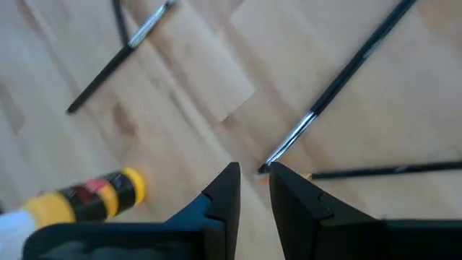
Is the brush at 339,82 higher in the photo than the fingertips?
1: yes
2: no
1
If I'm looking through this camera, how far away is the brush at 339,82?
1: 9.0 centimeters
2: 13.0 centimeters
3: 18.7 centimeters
2
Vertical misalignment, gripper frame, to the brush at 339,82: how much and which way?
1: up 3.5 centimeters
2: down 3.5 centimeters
1
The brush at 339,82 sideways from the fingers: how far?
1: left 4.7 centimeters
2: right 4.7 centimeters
2
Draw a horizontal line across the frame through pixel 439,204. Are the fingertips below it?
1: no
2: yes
1
